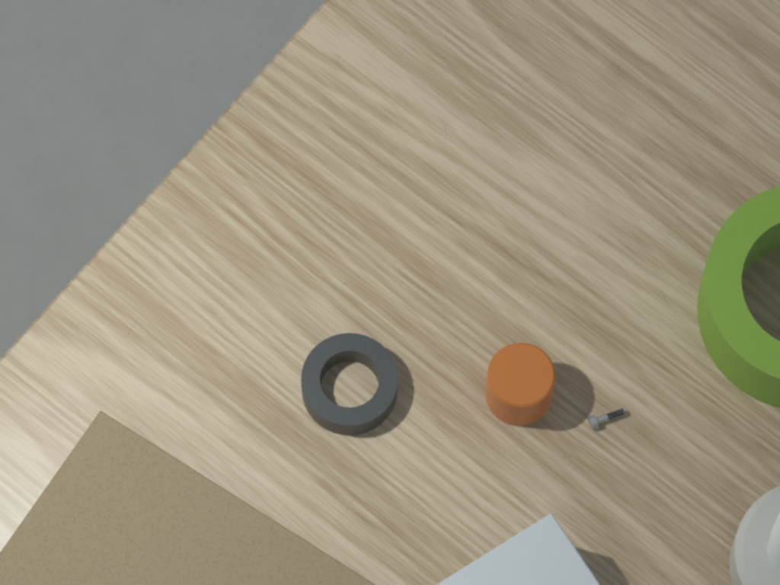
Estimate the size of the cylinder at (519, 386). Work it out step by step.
Actual span ≈ 4.6 cm
Edges: (513, 424), (526, 344)
Apparent span = √((526 - 513)² + (424 - 344)²) = 81 px
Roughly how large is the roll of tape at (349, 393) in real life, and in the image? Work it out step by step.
Actual span ≈ 5.5 cm
Edges: (349, 333), (349, 435)
Apparent span = 435 - 333 = 102 px
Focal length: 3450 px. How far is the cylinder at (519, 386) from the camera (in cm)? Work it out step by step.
Depth = focal length · actual span / apparent span = 3450 · 4.6 / 81 = 195.9 cm
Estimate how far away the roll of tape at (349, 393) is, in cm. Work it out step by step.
Depth = focal length · actual span / apparent span = 3450 · 5.5 / 102 = 186.0 cm
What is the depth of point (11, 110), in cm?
282.1
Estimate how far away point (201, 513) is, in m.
1.824
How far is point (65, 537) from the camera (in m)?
1.819
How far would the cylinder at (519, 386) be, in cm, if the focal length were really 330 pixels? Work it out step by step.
Depth = focal length · actual span / apparent span = 330 · 4.6 / 81 = 18.7 cm
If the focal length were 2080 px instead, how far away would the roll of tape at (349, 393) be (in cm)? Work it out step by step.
Depth = focal length · actual span / apparent span = 2080 · 5.5 / 102 = 112.2 cm
